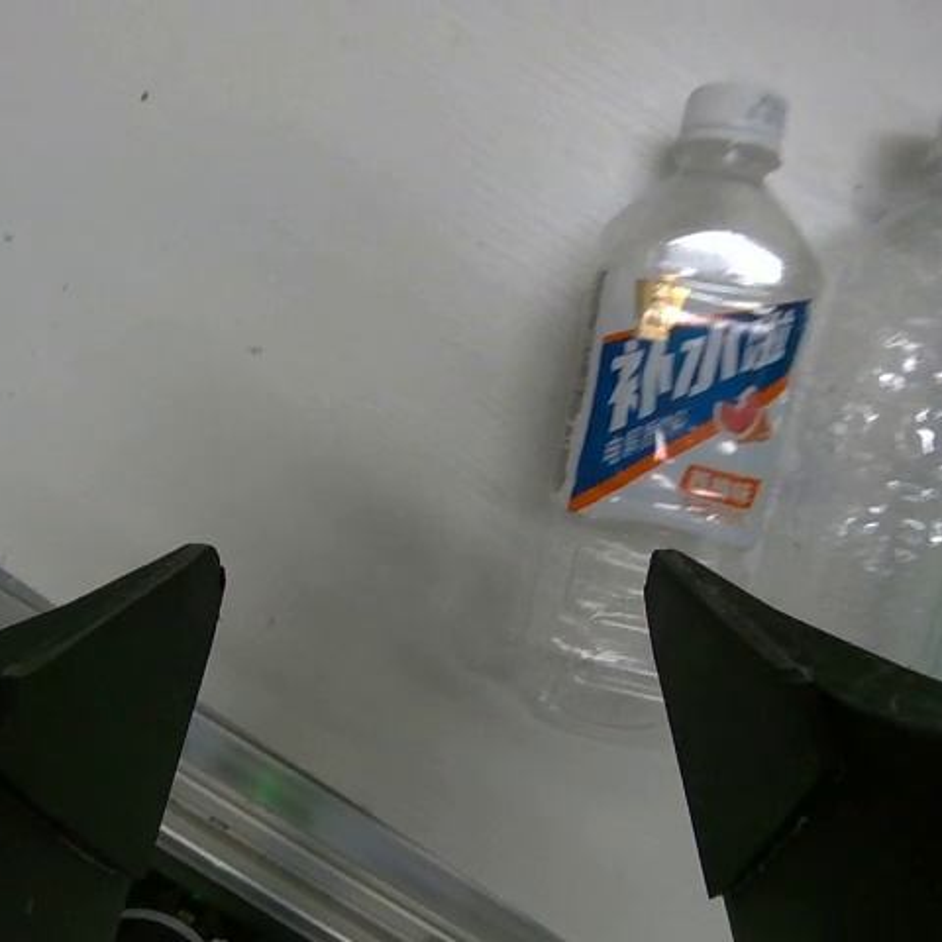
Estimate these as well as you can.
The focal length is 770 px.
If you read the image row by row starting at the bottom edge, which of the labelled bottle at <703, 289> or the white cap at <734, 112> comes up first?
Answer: the labelled bottle
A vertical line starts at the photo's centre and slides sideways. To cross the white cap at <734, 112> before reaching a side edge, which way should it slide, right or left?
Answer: right
